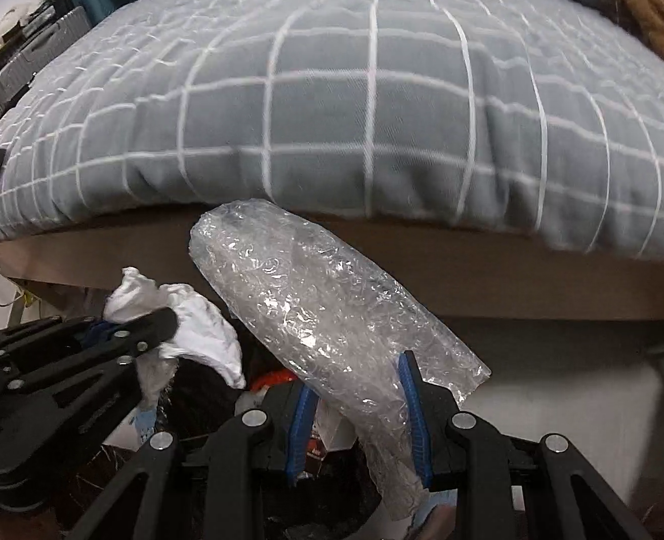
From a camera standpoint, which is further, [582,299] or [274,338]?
[582,299]

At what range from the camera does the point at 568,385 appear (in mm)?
479

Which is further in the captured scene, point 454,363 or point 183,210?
point 183,210

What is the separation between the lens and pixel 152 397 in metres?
0.147

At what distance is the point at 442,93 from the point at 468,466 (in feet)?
0.477

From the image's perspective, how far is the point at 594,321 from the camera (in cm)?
52.4

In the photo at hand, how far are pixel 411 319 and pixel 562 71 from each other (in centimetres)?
19.3

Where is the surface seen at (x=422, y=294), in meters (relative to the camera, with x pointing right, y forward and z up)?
(0.085, 0.286, -0.022)

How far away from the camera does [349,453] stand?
1.278 ft

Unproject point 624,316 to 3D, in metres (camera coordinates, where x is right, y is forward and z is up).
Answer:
(0.397, 0.282, -0.058)

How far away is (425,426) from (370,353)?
4.1 cm

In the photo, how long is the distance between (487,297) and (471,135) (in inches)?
7.69

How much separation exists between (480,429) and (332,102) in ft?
0.451

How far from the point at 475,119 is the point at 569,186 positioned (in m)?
0.064

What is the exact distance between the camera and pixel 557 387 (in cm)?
48.2

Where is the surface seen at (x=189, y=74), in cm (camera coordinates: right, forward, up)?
(-8.5, 14.1, 11.2)

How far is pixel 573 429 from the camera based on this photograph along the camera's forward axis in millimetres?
437

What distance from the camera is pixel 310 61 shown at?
0.421 ft

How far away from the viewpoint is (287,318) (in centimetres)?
10.6

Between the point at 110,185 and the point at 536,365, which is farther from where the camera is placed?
the point at 536,365

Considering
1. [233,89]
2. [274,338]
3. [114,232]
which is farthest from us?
[114,232]

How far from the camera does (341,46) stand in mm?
129

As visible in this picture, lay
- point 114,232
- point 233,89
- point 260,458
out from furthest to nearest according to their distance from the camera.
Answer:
point 114,232
point 233,89
point 260,458
